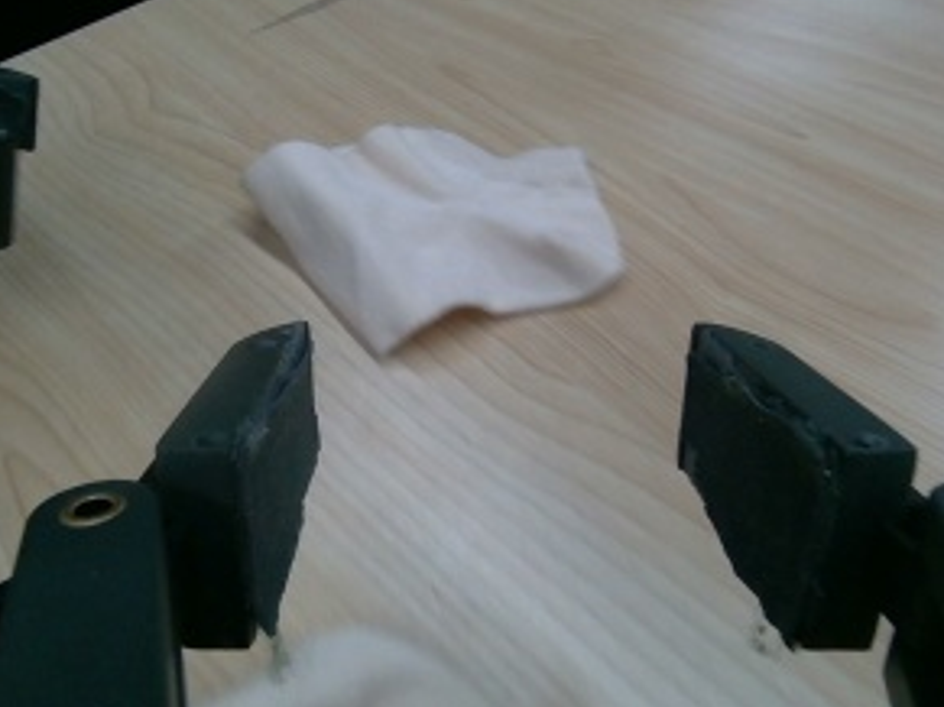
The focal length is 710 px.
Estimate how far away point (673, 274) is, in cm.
23.1
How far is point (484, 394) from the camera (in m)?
0.205
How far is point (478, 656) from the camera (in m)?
0.161
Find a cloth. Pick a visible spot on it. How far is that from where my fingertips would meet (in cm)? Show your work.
Where the fingertips would meet: at (498, 377), depth ~ 11.2 cm
Cloth: at (426, 228), depth ~ 23.0 cm
Forward = object depth - fingertip depth = 23.0 - 11.2 = 11.8 cm
Right of the fingertips ~ -1.4 cm
Down from the fingertips ~ -4.2 cm
Straight-line distance = sqrt(forward**2 + right**2 + down**2) = sqrt(11.8**2 + (-1.4)**2 + (-4.2)**2) = 12.6 cm
